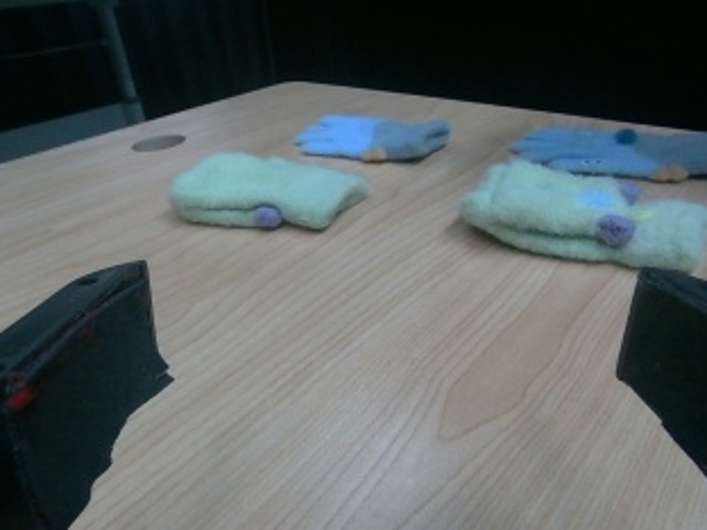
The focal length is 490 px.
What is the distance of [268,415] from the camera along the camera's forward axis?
17.1cm

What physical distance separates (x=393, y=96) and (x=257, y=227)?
1.060 feet

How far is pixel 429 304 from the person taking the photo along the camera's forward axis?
220 millimetres

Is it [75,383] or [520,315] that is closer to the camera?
[75,383]

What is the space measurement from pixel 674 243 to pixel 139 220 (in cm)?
29.9

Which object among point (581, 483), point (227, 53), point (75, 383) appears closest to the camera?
point (75, 383)

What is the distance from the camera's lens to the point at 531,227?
0.245 m

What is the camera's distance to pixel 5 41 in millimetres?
1446

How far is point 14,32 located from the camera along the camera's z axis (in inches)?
57.22

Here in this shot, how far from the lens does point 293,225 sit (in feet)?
0.969

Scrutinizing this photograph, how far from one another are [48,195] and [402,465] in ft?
1.134

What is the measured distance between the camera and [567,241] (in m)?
0.243

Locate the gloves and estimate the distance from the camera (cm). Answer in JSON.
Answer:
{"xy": [588, 211], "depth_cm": 23.7}

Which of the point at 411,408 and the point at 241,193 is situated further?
the point at 241,193

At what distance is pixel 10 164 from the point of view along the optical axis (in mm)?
439

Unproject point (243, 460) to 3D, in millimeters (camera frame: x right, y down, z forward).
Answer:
(-35, 63, 156)

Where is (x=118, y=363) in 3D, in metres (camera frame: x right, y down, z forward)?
(-0.037, 0.016, 0.076)

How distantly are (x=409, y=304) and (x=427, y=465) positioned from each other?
0.271ft
